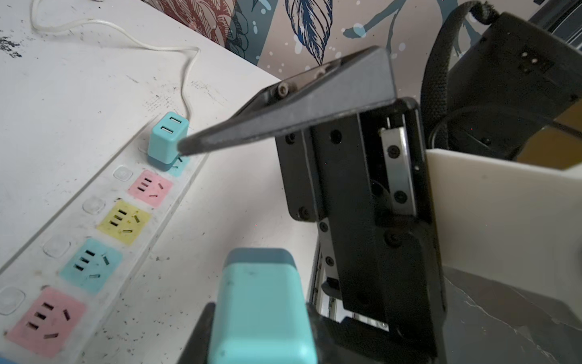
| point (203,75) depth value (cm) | 45.9 |
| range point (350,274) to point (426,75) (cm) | 10.8 |
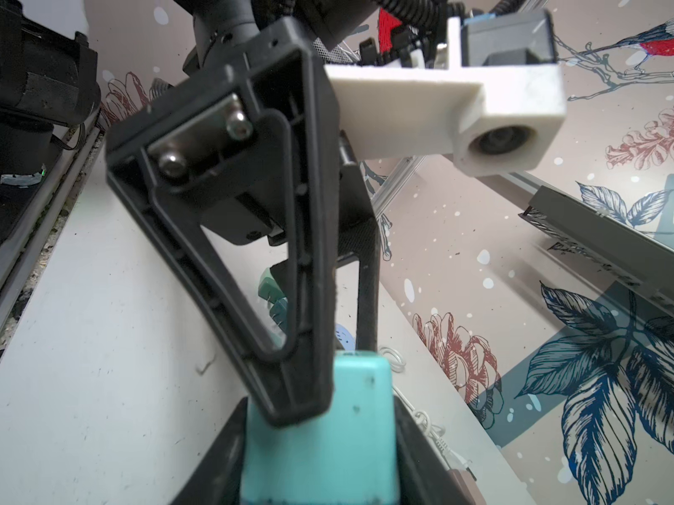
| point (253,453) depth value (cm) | 7.2 |
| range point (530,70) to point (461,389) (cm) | 69.6 |
